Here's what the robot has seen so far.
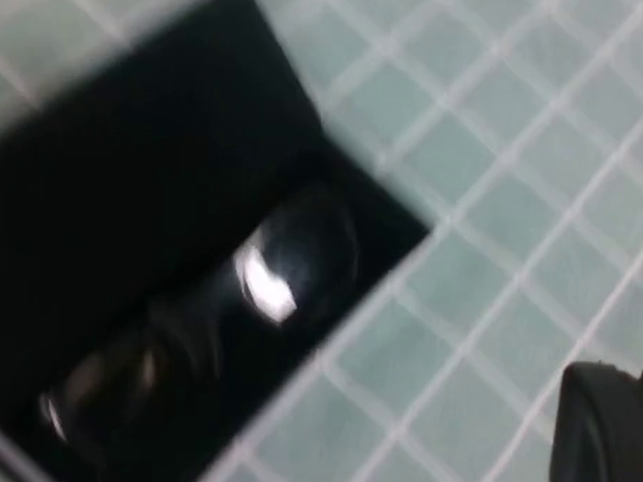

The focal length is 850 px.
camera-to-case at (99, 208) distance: 262mm
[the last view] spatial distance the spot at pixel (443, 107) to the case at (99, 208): 186mm
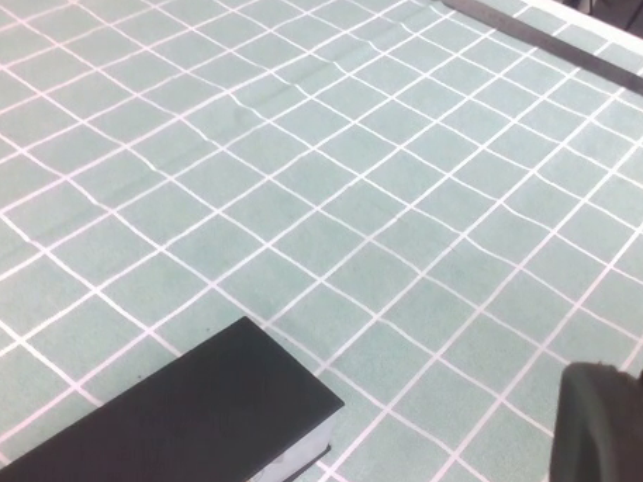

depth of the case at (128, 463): 330mm
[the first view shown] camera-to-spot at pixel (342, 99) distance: 374mm
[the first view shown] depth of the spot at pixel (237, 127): 295mm
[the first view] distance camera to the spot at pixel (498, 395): 342mm
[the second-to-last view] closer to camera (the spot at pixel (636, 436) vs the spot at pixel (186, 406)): the spot at pixel (636, 436)
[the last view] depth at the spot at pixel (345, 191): 526mm
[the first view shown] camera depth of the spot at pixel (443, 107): 390mm
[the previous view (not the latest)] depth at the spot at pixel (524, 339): 357mm
